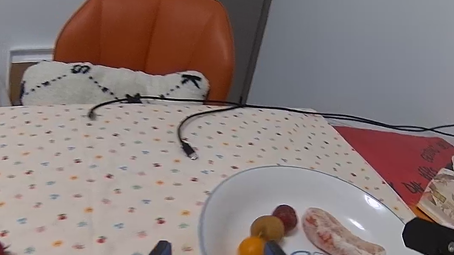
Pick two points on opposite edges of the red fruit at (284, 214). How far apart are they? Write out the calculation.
Actual span ≈ 2.4 cm
Endpoints: (278, 206), (295, 227)
Span in pixels = √((295 - 278)² + (227 - 206)²) = 27 px
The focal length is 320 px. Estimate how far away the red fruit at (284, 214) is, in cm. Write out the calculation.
Distance from the camera = focal length · actual span / span in pixels = 320 · 2.4 / 27 = 28.4 cm
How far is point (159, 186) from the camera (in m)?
0.308
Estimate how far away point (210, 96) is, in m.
0.730
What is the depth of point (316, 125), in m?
0.517
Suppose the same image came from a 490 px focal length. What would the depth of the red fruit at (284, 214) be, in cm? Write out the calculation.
Distance from the camera = focal length · actual span / span in pixels = 490 · 2.4 / 27 = 43.6 cm
